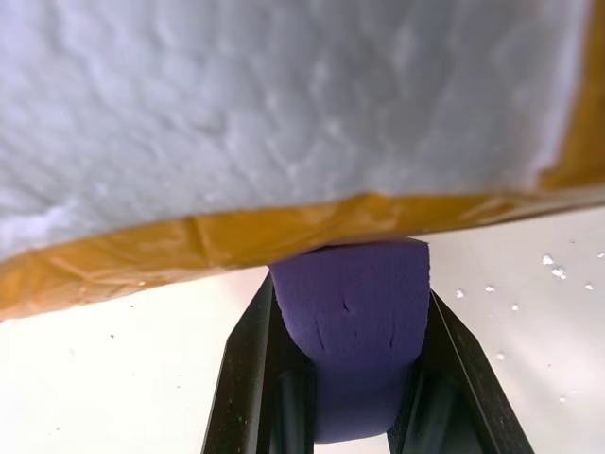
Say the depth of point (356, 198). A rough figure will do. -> 5 cm
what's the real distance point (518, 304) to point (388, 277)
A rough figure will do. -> 15 cm
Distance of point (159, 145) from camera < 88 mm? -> Yes
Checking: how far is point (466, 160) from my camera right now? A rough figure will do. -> 5 cm
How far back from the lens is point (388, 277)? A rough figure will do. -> 6 cm
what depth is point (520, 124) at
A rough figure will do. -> 5 cm
